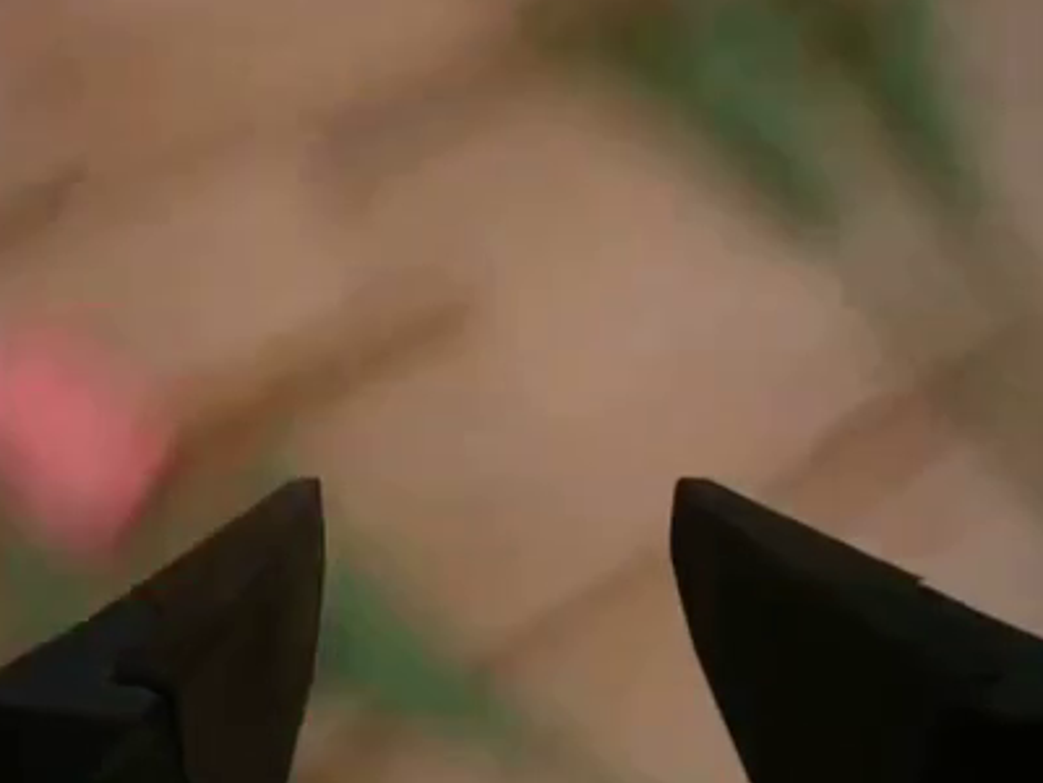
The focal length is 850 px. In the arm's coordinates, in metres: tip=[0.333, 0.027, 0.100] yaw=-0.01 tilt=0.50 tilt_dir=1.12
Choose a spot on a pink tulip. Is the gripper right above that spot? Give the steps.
Pink tulip: pixel (66, 439)
Going straight down, the gripper lands at: (378, 486)
Offset right in the image ≈ -0.072 m
Offset up in the image ≈ 0.011 m
Image right, in the arm's axes = (cos(yaw), sin(yaw)) = (cos(-0.01), sin(-0.01)) = (1.000, -0.010)
Image up, in the arm's axes = (-sin(yaw), cos(yaw)) = (0.010, 1.000)
Move = offset right × image right + offset up × image up = -0.072 × (1.000, -0.010) + 0.011 × (0.010, 1.000) = (-0.072, 0.012) m
New position = tip + move = (0.333, 0.027) + (-0.072, 0.012) = (0.261, 0.039) m
Length of the move = √((-0.072)² + 0.012²) = 0.073 m
Lined up (within 0.02 m)? 0.073 ≥ 0.02, so no
